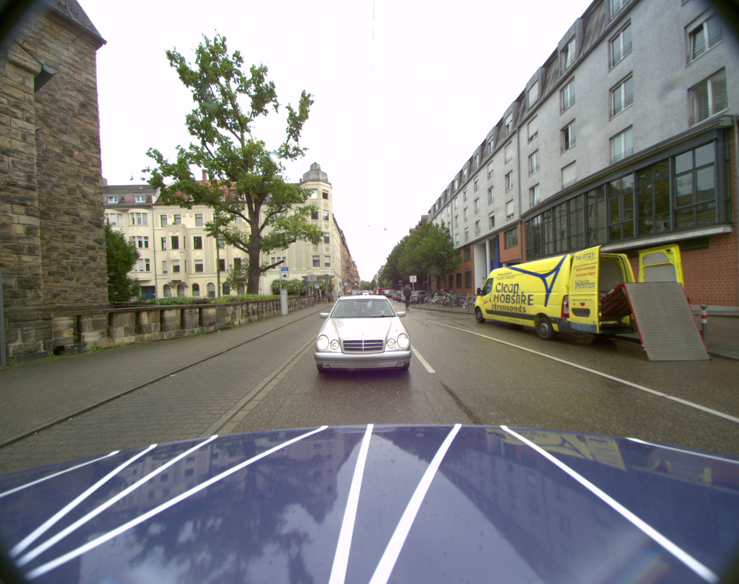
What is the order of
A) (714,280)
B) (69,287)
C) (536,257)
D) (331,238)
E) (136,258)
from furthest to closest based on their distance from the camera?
(331,238), (536,257), (136,258), (714,280), (69,287)

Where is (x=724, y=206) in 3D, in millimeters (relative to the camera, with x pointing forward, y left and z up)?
(10014, -13632, 3429)

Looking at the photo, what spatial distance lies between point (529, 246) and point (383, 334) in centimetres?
2224

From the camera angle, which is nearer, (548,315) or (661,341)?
(661,341)

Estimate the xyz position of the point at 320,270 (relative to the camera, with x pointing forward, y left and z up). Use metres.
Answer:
(39.90, 7.68, 3.80)

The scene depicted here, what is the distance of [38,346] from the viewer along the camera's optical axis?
5889 millimetres

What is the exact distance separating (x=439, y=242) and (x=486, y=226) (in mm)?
6215

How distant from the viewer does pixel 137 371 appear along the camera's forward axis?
5.52m

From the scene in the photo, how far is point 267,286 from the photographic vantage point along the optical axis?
40619mm

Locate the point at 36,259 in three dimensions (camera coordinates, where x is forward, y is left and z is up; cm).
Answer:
(597, 769, 81)

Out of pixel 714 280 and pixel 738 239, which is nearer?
pixel 738 239

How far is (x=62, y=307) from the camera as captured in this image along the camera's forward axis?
332 inches

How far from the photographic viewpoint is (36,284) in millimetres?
5928

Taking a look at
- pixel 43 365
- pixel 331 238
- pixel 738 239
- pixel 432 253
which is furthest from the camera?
pixel 331 238

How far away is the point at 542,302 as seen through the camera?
770 cm

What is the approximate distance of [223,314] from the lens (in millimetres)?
10693

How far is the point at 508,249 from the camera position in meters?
25.7

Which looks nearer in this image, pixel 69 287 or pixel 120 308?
pixel 69 287

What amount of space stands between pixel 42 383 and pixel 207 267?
40825 mm

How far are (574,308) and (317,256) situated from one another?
3671 cm

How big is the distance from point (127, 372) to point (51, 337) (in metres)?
2.55

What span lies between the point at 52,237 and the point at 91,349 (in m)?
4.62

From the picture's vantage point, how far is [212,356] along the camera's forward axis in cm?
680
